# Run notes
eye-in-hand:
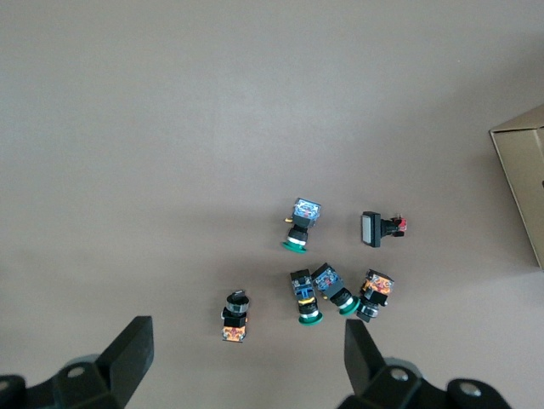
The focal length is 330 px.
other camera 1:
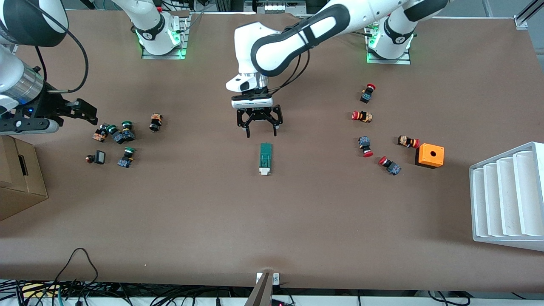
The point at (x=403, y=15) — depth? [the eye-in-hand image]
Looks like 47.8 centimeters.
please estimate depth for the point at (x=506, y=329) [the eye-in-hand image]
The camera is 54.8 centimeters from the point at (x=506, y=329).
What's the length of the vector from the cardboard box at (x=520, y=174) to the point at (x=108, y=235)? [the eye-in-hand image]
Approximately 62.9 centimeters.
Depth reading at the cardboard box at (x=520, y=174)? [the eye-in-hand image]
I'd say 47.9 centimeters.
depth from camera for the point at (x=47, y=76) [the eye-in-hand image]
Roughly 47.7 centimeters.
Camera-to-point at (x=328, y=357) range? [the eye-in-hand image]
I'd say 54.7 centimeters.
